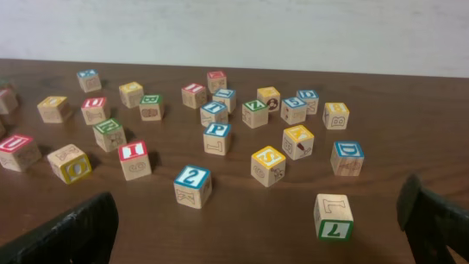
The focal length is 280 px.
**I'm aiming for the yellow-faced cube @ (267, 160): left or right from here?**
right

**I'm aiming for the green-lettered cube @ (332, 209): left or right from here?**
right

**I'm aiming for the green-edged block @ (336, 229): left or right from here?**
right

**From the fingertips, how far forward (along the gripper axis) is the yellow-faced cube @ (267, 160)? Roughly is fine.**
19 cm

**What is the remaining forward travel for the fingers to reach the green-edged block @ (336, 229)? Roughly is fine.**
12 cm

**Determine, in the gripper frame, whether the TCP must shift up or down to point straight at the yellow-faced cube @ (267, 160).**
down

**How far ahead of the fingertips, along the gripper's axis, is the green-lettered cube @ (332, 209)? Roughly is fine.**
12 cm

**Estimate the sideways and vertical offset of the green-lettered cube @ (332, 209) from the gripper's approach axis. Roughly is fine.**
7 cm right; 12 cm down

